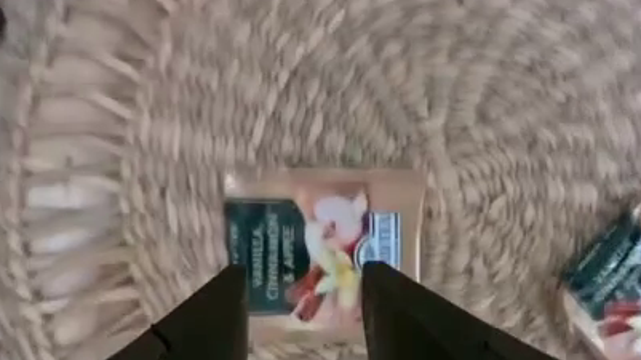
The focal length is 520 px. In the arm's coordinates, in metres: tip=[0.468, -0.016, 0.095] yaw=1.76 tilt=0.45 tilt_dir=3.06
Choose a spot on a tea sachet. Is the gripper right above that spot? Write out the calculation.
Tea sachet: at (318, 245)
Going straight down, the gripper lands at: (261, 271)
Offset right in the picture ≈ 0.021 m
Offset up in the picture ≈ 0.010 m
Picture right, in the arm's axes = (cos(yaw), sin(yaw)) = (cos(1.76), sin(1.76)) = (-0.188, 0.982)
Picture up, in the arm's axes = (-sin(yaw), cos(yaw)) = (-0.982, -0.188)
Move = offset right × picture right + offset up × picture up = 0.021 × (-0.188, 0.982) + 0.010 × (-0.982, -0.188) = (-0.014, 0.019) m
New position = tip + move = (0.468, -0.016) + (-0.014, 0.019) = (0.454, 0.003) m
Distance to move = √((-0.014)² + 0.019²) = 0.024 m
Lined up (within 0.02 m)? 0.024 ≥ 0.02, so no
